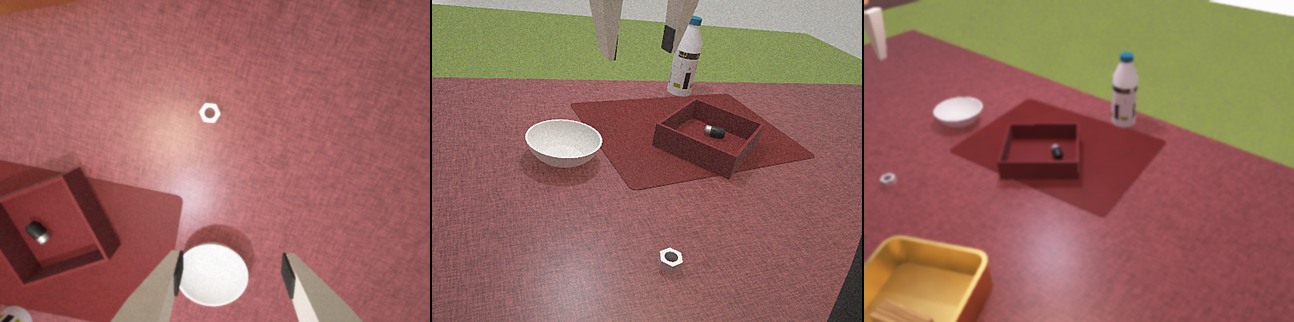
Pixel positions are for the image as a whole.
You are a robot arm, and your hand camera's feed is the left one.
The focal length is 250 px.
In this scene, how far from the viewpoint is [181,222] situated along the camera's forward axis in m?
0.420

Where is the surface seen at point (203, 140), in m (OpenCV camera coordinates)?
(-0.018, -0.031, 0.380)

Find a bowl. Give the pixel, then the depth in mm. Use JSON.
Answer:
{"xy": [213, 274], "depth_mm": 438}

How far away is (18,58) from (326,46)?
43.2 centimetres

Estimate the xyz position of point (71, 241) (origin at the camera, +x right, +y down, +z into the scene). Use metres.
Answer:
(-0.246, 0.137, 0.437)

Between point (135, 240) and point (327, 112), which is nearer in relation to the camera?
point (327, 112)

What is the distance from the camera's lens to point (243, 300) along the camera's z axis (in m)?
0.454

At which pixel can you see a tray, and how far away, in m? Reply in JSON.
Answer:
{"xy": [58, 222], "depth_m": 0.429}

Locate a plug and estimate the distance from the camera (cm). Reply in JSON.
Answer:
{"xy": [38, 232], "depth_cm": 41.4}

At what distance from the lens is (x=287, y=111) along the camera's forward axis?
1.182 ft

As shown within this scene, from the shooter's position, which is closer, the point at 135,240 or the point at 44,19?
the point at 44,19

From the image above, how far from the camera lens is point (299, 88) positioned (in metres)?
0.351

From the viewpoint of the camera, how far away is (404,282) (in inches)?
16.70

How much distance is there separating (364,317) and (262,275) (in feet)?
0.668

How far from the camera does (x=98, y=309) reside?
1.566ft

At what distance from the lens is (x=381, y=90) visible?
0.345 meters

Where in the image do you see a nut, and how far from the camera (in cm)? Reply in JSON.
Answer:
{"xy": [206, 116], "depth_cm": 35.9}

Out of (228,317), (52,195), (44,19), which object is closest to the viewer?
(44,19)

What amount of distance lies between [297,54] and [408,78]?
157mm

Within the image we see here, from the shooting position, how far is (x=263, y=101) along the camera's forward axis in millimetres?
359

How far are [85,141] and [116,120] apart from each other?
6.3cm
